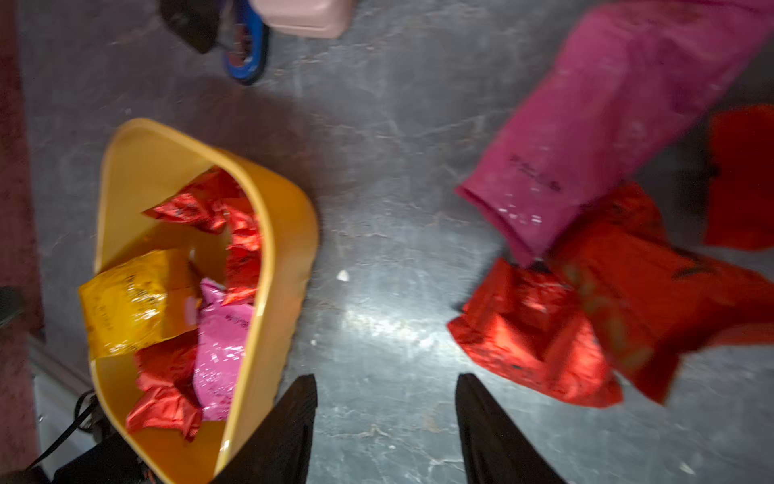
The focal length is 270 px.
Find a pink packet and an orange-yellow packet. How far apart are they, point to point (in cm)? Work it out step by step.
Pink packet: at (651, 57), depth ≈ 10.6 cm
Orange-yellow packet: at (138, 301), depth ≈ 18.7 cm
Offset in the image plane ≈ 29.4 cm
Depth offset = 18.7 - 10.6 = 8.1 cm
Total distance = sqrt(offset in the image plane^2 + depth offset^2) = sqrt(29.4^2 + 8.1^2) = 30.5 cm
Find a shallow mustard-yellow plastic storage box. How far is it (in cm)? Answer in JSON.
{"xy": [154, 158], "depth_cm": 20.9}
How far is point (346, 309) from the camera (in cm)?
21.2
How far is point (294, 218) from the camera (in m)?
0.17
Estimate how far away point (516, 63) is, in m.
0.15
